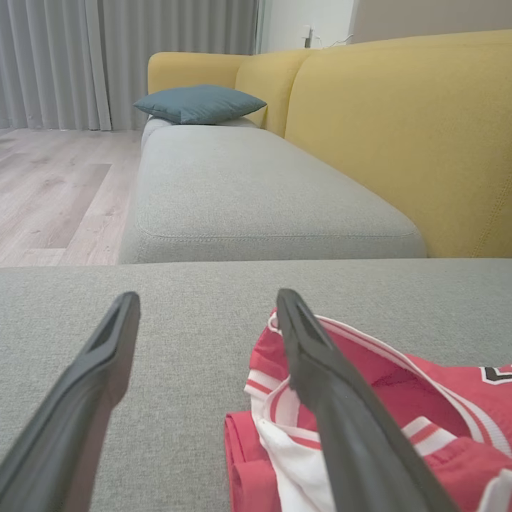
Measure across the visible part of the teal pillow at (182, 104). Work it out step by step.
Physical size: about 65.4 cm
Edge pixels: (134, 104), (265, 104)
Size in pixels = 265 - 134 = 131 px
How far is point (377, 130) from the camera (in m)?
0.845
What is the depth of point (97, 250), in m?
1.214
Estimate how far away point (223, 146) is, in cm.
106.9
